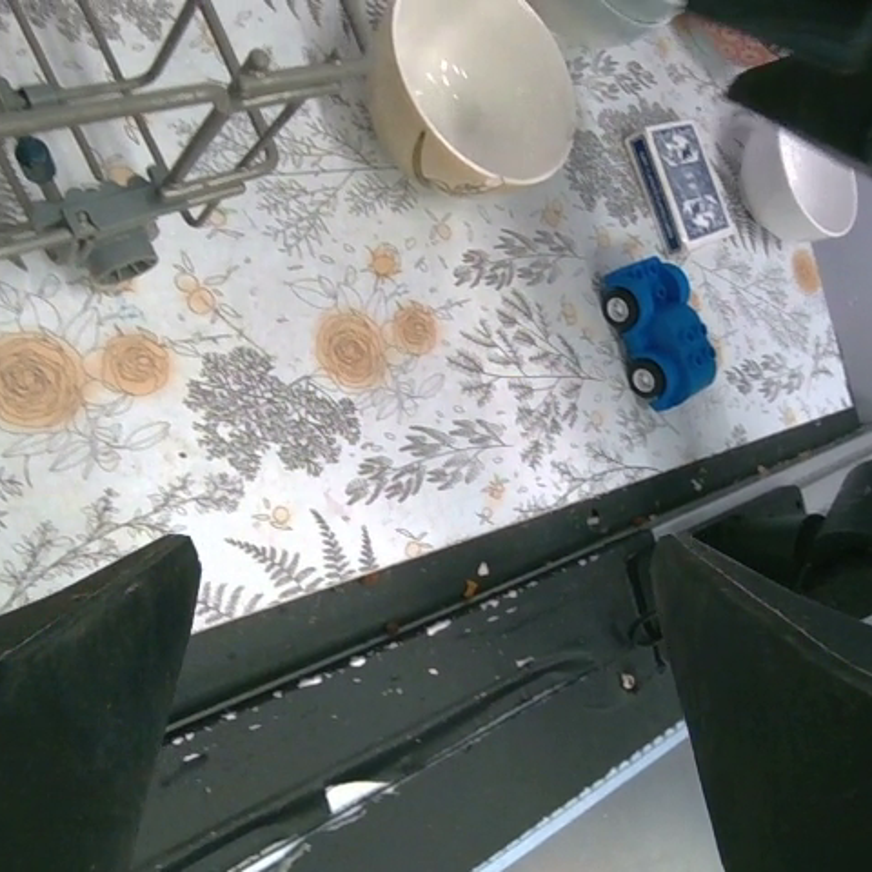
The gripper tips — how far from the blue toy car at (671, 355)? 379 mm
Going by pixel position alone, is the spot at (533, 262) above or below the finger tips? above
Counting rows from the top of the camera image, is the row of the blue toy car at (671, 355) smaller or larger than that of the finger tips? smaller
